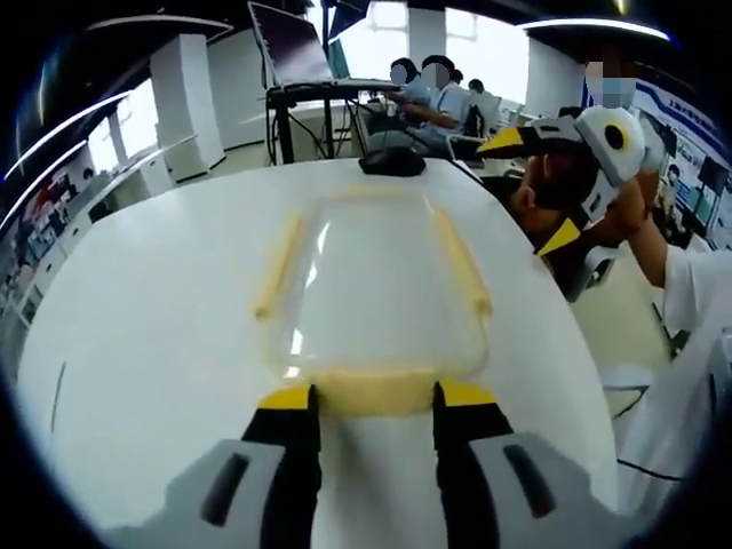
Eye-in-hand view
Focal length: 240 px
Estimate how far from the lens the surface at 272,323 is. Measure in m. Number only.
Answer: 0.154
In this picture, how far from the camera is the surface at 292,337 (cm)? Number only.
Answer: 14.6
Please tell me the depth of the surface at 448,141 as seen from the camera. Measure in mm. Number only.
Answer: 1215
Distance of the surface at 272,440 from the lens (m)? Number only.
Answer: 0.060
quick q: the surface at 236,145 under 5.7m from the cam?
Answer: yep
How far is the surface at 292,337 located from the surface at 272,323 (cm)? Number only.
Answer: 2.0
